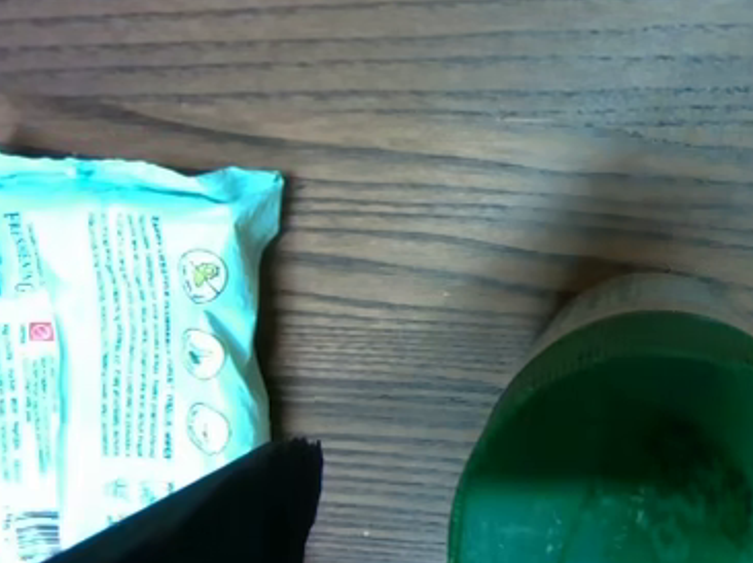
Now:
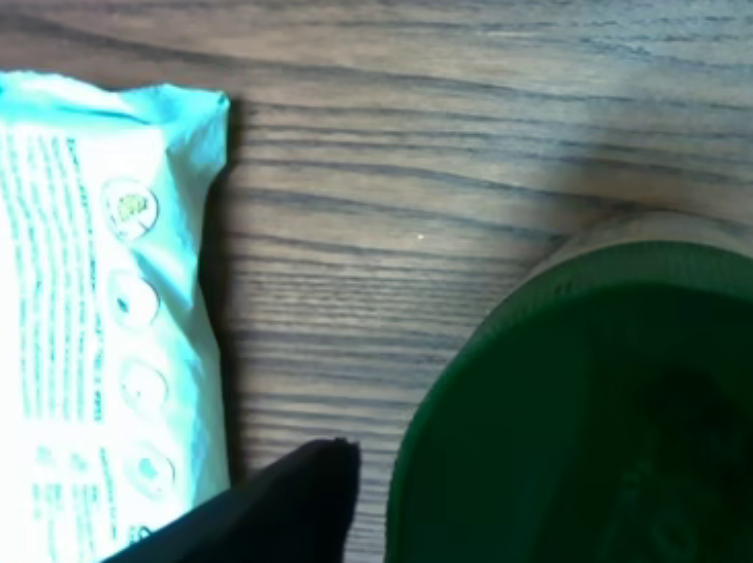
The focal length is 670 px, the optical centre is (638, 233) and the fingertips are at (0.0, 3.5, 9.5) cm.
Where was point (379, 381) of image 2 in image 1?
[408, 420]
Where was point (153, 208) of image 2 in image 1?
[223, 274]
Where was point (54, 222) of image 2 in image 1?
[136, 286]
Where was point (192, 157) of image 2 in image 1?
[253, 228]
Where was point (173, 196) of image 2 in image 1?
[239, 263]
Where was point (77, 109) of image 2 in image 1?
[157, 190]
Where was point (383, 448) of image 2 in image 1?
[413, 481]
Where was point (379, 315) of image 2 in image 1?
[408, 362]
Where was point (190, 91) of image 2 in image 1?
[251, 172]
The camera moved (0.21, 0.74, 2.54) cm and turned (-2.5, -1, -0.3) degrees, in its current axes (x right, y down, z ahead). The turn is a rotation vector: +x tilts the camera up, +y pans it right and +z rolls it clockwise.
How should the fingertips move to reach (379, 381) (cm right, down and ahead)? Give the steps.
Same point in image 1: (408, 420)
Lens distortion: small
Corrected for the turn = (408, 420) rotated by (2.5, 1, 0.3) degrees = (423, 387)
Parallax in x = 423 - 379 = 44 px
Pixels from centre = 423 - 638 = -215 px
Depth = (focal length × move right - pixels from centre × move ahead) / parallax = (670 × 0.21 - (-215) × 2.54) / 44 = (140.7 - (-546.1)) / 44 = 686.8 / 44 = 15.6 cm
Right of the camera = (x - centre x) × depth / focal length = (379 - 638) × 15.6 / 670 = -6.0 cm
Down from the camera = (y - centre y) × depth / focal length = (381 - 233) × 15.6 / 670 = 3.4 cm
Offset = (right, down, depth) - fingertips = (-6.0, 3.4, 15.6) - (0.0, 3.5, 9.5) = (-6.0, -0.1, 6.1) cm
Between the fingers? no
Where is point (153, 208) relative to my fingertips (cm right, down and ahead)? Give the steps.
Same point in image 1: (223, 274)
Lens distortion: small
Corrected for the turn = (223, 274) rotated by (2.5, 1, 0.3) degrees = (240, 242)
Parallax in x = 240 - 153 = 87 px
Pixels from centre = 240 - 638 = -398 px
Depth = (focal length × move right - pixels from centre × move ahead) / parallax = (670 × 0.21 - (-398) × 2.54) / 87 = (140.7 - (-1010.92)) / 87 = 1151.62 / 87 = 13.2 cm
Right of the camera = (x - centre x) × depth / focal length = (153 - 638) × 13.2 / 670 = -9.6 cm
Down from the camera = (y - centre y) × depth / focal length = (208 - 233) × 13.2 / 670 = -0.5 cm
Offset = (right, down, depth) - fingertips = (-9.6, -0.5, 13.2) - (0.0, 3.5, 9.5) = (-9.6, -4.0, 3.7) cm
Between the fingers? no
